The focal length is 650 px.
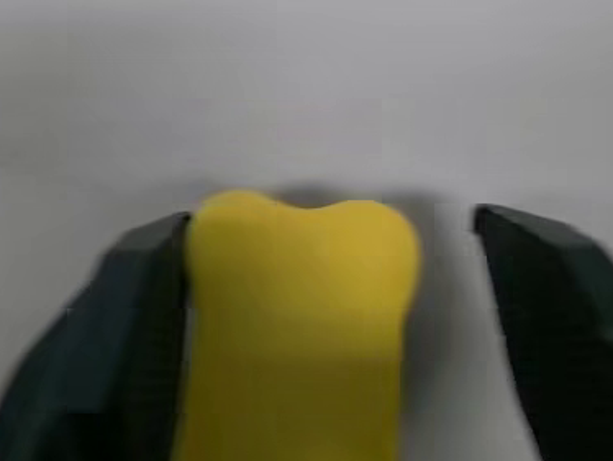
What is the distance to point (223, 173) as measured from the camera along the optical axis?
11.6 cm

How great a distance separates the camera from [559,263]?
0.080m

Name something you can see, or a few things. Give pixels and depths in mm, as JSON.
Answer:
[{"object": "eraser", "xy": [294, 360], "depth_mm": 92}]

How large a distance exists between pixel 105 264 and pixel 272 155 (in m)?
0.048

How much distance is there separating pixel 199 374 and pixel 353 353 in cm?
2.2

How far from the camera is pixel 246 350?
93 mm

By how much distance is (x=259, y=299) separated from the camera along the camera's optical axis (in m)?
0.094

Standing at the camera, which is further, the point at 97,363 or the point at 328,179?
the point at 328,179

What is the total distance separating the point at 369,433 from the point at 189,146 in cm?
5.9

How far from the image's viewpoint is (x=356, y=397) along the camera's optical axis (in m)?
0.091

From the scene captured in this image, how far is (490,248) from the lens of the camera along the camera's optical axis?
9.6 centimetres

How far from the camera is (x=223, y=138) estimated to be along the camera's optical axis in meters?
0.118

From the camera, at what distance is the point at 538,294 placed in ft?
0.278

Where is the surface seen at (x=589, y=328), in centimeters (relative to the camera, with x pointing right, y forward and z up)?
(3.1, 7.4, -1.1)

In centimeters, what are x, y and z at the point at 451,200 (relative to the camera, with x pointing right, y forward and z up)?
(2.6, 11.7, 0.5)

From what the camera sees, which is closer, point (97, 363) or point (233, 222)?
point (97, 363)
